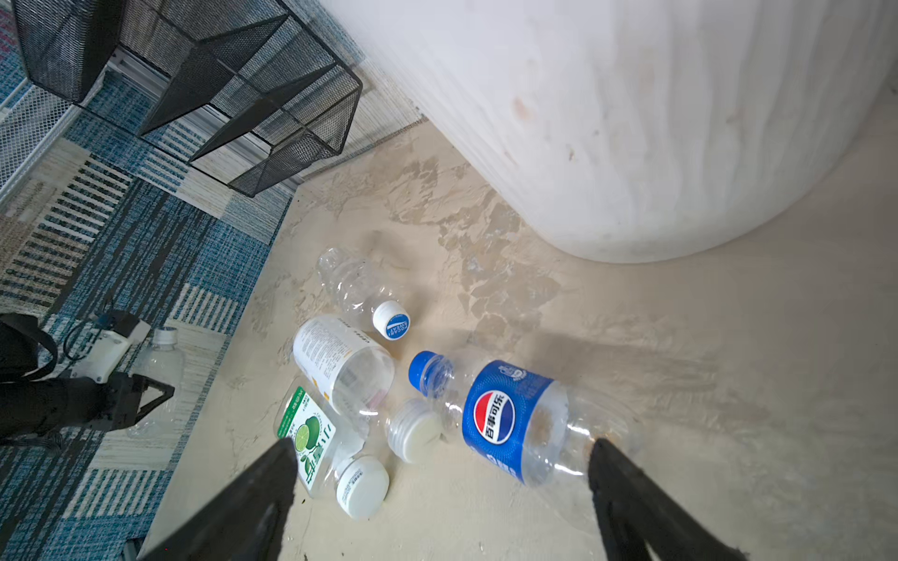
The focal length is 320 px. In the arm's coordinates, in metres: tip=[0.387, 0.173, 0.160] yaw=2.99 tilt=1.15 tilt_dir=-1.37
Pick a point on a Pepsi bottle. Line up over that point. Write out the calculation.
Pepsi bottle: at (531, 423)
Where the gripper would land: (561, 473)
Gap right in the picture ≈ -0.007 m
Gap up in the picture ≈ 0.020 m
Picture right, in the arm's axes = (cos(yaw), sin(yaw)) = (cos(2.99), sin(2.99)) = (-0.989, 0.151)
Picture up, in the arm's axes = (-sin(yaw), cos(yaw)) = (-0.151, -0.989)
Move = gap right · picture right + gap up · picture up = -0.007 · (-0.989, 0.151) + 0.020 · (-0.151, -0.989) = (0.004, -0.021) m
New position = tip + move = (0.387, 0.173) + (0.004, -0.021) = (0.391, 0.152) m
Distance to move = √(0.004² + (-0.021)²) = 0.021 m
Lined up before moving (within 0.02 m)? 0.021 ≥ 0.02, so no
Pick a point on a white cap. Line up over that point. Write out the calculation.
White cap: at (363, 484)
Where the gripper would land: (561, 473)
Gap right in the picture ≈ -0.164 m
Gap up in the picture ≈ -0.004 m
Picture right, in the arm's axes = (cos(yaw), sin(yaw)) = (cos(2.99), sin(2.99)) = (-0.989, 0.151)
Picture up, in the arm's axes = (-sin(yaw), cos(yaw)) = (-0.151, -0.989)
Move = gap right · picture right + gap up · picture up = -0.164 · (-0.989, 0.151) + (-0.004) · (-0.151, -0.989) = (0.163, -0.021) m
New position = tip + move = (0.387, 0.173) + (0.163, -0.021) = (0.550, 0.152) m
Distance to move = √(0.163² + (-0.021)²) = 0.164 m
Lined up before moving (within 0.02 m)? 0.164 ≥ 0.02, so no
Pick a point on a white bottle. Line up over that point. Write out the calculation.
White bottle: at (360, 289)
Where the gripper would land: (561, 473)
Gap right in the picture ≈ -0.171 m
Gap up in the picture ≈ 0.153 m
Picture right, in the arm's axes = (cos(yaw), sin(yaw)) = (cos(2.99), sin(2.99)) = (-0.989, 0.151)
Picture up, in the arm's axes = (-sin(yaw), cos(yaw)) = (-0.151, -0.989)
Move = gap right · picture right + gap up · picture up = -0.171 · (-0.989, 0.151) + 0.153 · (-0.151, -0.989) = (0.146, -0.177) m
New position = tip + move = (0.387, 0.173) + (0.146, -0.177) = (0.533, -0.004) m
Distance to move = √(0.146² + (-0.177)²) = 0.229 m
Lined up before moving (within 0.02 m)? 0.229 ≥ 0.02, so no
